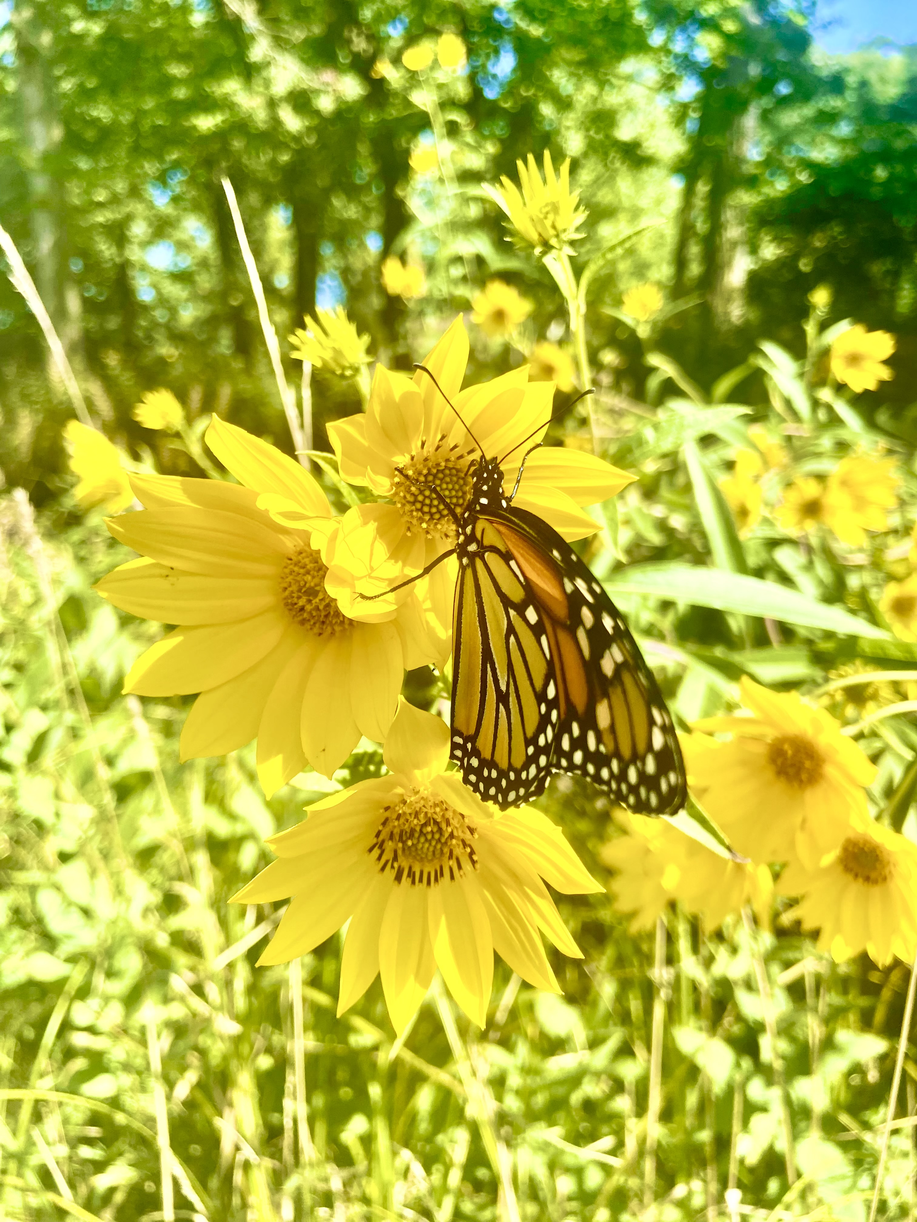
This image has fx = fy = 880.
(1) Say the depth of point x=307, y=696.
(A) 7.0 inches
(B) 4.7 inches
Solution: (B)
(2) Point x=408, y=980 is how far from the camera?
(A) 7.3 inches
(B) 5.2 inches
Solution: (B)
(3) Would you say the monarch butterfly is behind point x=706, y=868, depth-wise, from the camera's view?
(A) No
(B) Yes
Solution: (A)
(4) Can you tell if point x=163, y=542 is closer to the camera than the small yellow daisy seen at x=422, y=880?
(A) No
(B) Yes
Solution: (B)
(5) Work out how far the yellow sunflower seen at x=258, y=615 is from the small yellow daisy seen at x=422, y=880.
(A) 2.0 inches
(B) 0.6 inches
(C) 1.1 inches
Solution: (A)
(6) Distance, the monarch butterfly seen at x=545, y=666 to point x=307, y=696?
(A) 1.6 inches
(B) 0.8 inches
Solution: (A)
